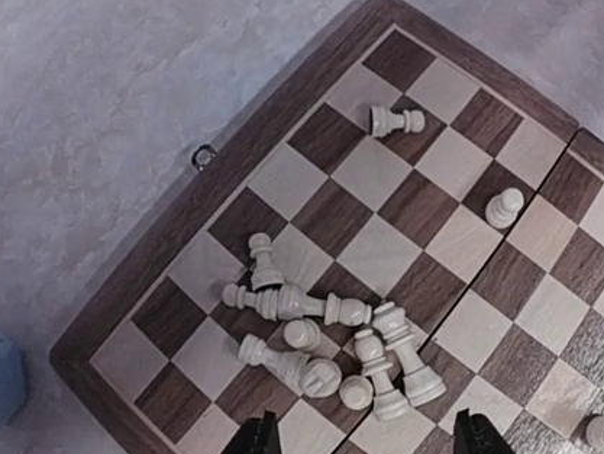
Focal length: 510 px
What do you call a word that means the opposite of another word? An antonym
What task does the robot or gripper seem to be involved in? Handling or tidying chess pieces
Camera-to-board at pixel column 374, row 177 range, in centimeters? 25.9 centimetres
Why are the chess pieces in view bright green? They aren't green; they're white or cream
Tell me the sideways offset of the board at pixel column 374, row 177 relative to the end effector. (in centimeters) 0.7 centimetres right
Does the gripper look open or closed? Open
